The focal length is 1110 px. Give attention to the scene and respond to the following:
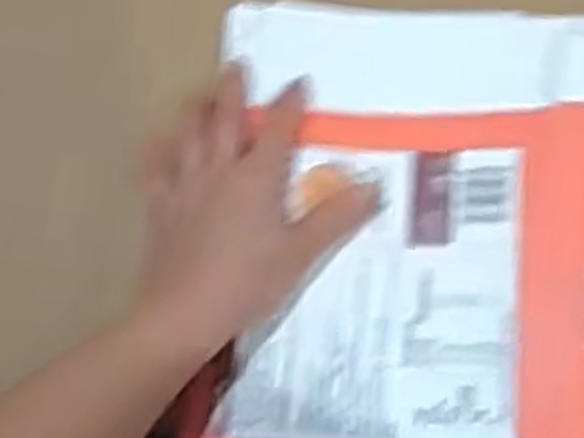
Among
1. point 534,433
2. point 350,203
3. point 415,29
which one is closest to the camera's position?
point 534,433

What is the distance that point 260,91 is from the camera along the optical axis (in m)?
0.592

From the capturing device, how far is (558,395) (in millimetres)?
515

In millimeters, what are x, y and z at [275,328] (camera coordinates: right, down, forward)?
(-8, 54, 549)

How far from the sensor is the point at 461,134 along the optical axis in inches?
22.97

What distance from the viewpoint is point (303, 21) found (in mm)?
624

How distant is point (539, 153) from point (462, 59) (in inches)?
2.84

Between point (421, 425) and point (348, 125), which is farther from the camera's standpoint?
point (348, 125)

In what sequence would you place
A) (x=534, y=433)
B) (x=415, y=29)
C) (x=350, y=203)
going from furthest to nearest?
(x=415, y=29) → (x=350, y=203) → (x=534, y=433)

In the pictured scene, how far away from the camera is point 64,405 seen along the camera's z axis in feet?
1.528

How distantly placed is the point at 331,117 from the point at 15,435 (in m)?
0.239

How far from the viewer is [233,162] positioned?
57.1cm

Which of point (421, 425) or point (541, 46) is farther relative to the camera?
point (541, 46)

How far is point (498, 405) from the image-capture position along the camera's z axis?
20.58 inches

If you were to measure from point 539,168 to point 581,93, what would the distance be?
0.164ft

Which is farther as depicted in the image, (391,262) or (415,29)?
(415,29)

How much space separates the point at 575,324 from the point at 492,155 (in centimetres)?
10.2

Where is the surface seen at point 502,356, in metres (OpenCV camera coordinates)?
(0.101, 0.066, 0.532)

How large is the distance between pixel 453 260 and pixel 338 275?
5.8 centimetres

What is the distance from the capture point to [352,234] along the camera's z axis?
0.568 m

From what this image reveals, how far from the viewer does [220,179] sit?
565 mm

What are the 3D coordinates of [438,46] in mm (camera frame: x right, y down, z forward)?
(80, -94, 611)

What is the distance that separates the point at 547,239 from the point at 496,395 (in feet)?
0.265
